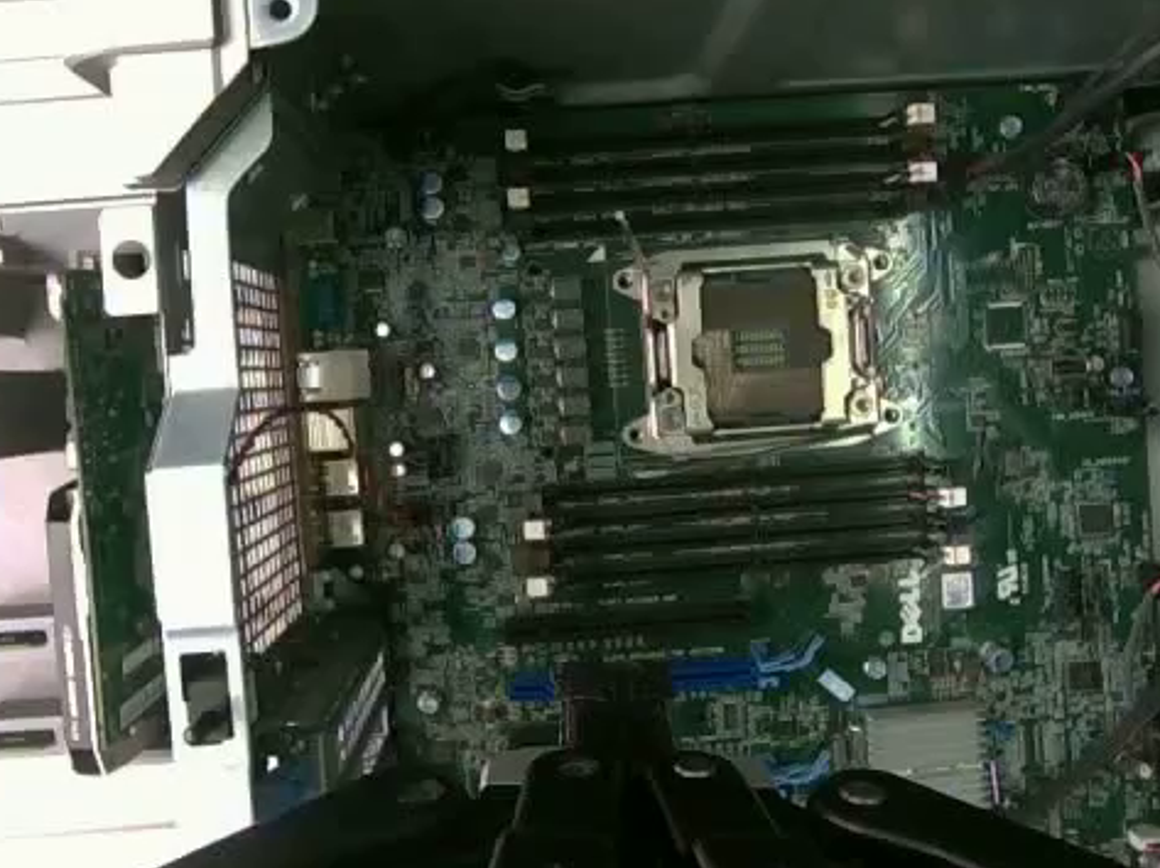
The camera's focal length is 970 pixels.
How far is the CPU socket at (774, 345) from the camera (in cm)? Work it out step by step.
Actual size ≈ 8.3 cm
Opposite edges: (645, 354), (873, 339)
Size in pixels = √((873 - 645)² + (354 - 339)²) = 228 px
Distance = focal length · actual size / size in pixels = 970 · 8.3 / 228 = 35.3 cm
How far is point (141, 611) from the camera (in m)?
0.315
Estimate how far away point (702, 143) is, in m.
0.349
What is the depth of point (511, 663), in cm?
35.4
